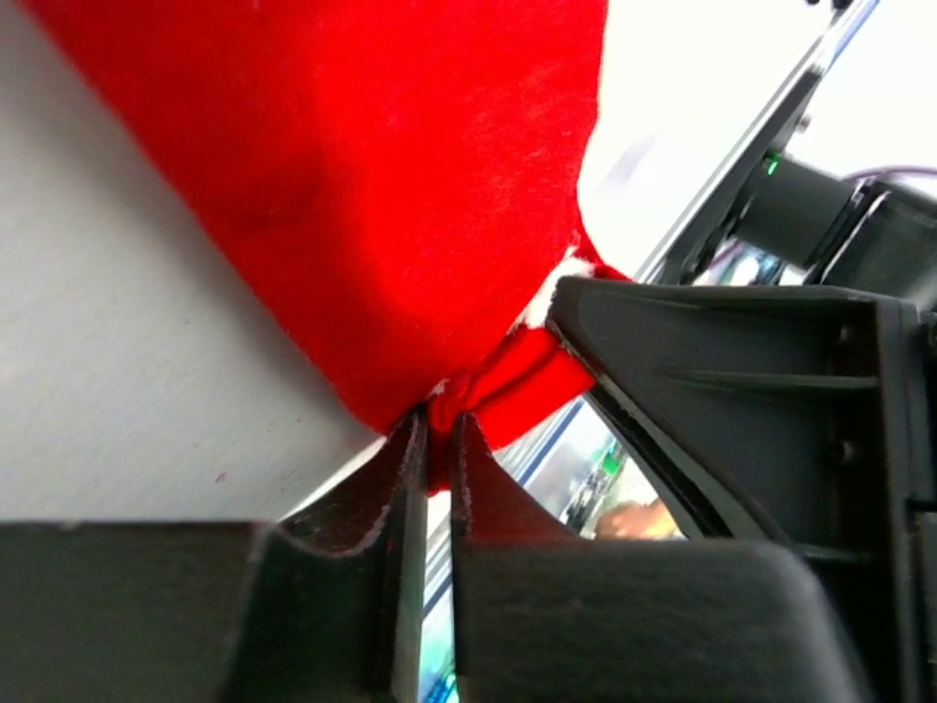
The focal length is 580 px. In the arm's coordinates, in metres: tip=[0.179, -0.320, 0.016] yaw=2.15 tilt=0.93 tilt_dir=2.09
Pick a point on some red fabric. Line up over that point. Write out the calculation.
Red fabric: pixel (375, 154)
Spot straight below the gripper: (443, 423)
Error right in the image ≈ -0.006 m
Error up in the image ≈ 0.080 m
Image right, in the arm's axes = (cos(yaw), sin(yaw)) = (cos(2.15), sin(2.15)) = (-0.547, 0.837)
Image up, in the arm's axes = (-sin(yaw), cos(yaw)) = (-0.837, -0.547)
Move = error right × image right + error up × image up = -0.006 × (-0.547, 0.837) + 0.080 × (-0.837, -0.547) = (-0.064, -0.049) m
New position = tip + move = (0.179, -0.320) + (-0.064, -0.049) = (0.115, -0.369) m
Length of the move = √((-0.064)² + (-0.049)²) = 0.081 m
Lined up already (within 0.02 m)? 0.081 ≥ 0.02, so no
